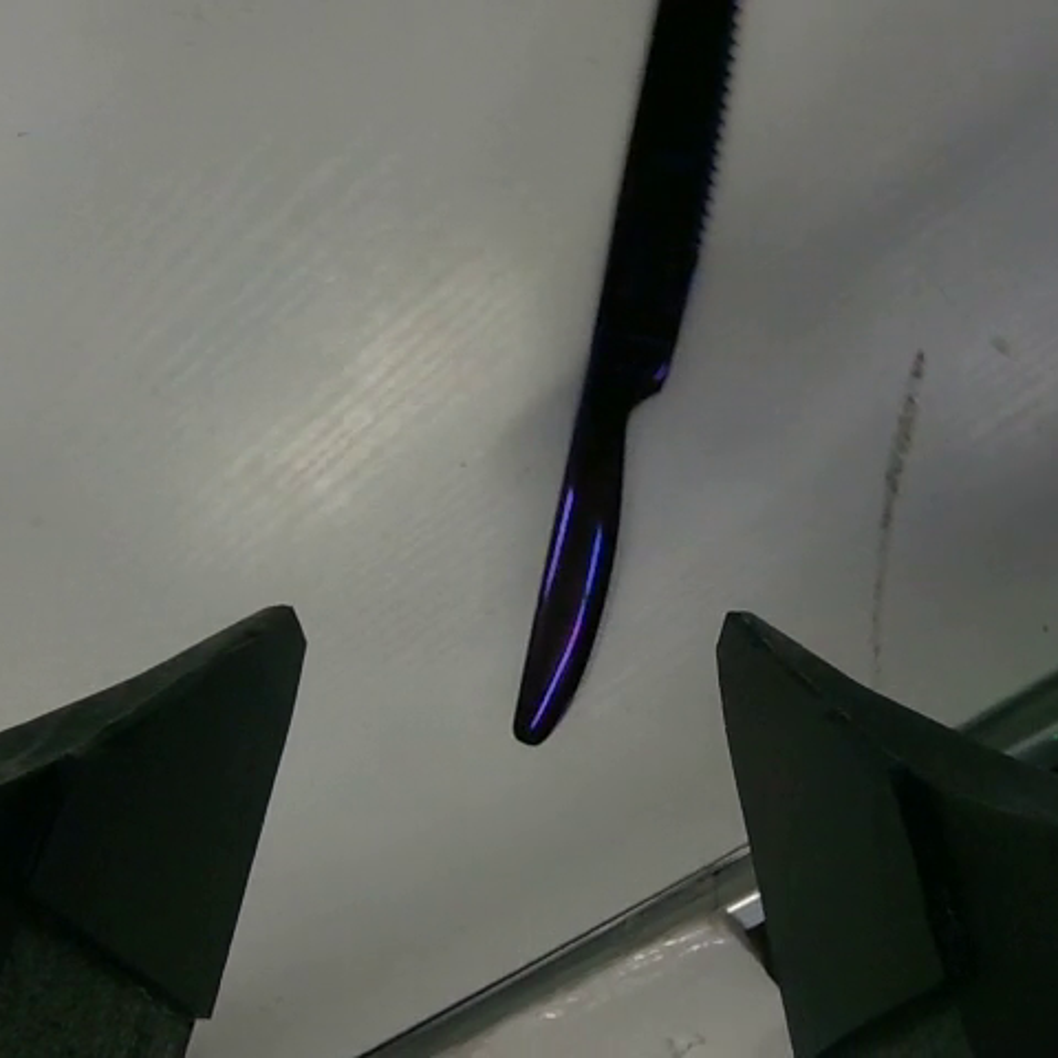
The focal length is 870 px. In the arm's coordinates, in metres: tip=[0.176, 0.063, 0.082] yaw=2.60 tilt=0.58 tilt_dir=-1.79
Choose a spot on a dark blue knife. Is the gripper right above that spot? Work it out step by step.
Dark blue knife: at (668, 170)
Spot straight below the gripper: (574, 511)
Offset right in the image ~ 0.019 m
Offset up in the image ~ 0.078 m
Image right, in the arm's axes = (cos(yaw), sin(yaw)) = (cos(2.60), sin(2.60)) = (-0.857, 0.516)
Image up, in the arm's axes = (-sin(yaw), cos(yaw)) = (-0.516, -0.857)
Move = offset right * image right + offset up * image up = 0.019 * (-0.857, 0.516) + 0.078 * (-0.516, -0.857) = (-0.057, -0.057) m
New position = tip + move = (0.176, 0.063) + (-0.057, -0.057) = (0.119, 0.006) m
Length of the move = sqrt((-0.057)**2 + (-0.057)**2) = 0.081 m
Lined up (within 0.02 m)? 0.081 >= 0.02, so no
